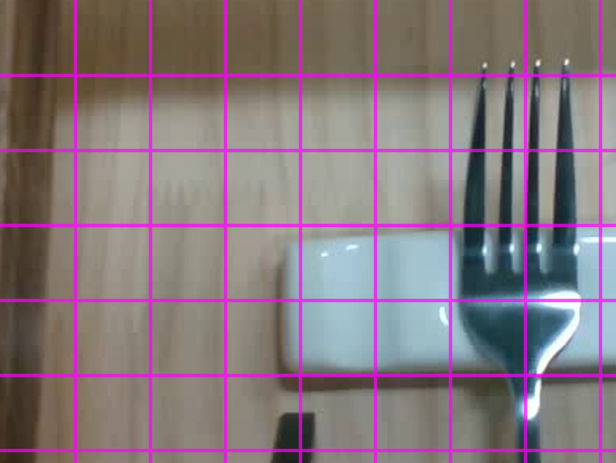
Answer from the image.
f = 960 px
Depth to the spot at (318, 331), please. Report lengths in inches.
9.1in
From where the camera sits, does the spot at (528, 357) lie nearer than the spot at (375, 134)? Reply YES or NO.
YES
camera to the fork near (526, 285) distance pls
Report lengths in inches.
8.8in
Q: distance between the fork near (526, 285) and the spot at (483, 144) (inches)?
1.4in
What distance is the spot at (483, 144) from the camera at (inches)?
9.0in
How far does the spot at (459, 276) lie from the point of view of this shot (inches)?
9.0in
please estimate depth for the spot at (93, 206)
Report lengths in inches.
10.3in
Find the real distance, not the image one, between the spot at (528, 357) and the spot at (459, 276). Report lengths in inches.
1.0in
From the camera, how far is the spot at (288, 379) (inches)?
9.4in
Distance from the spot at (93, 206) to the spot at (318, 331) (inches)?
2.9in
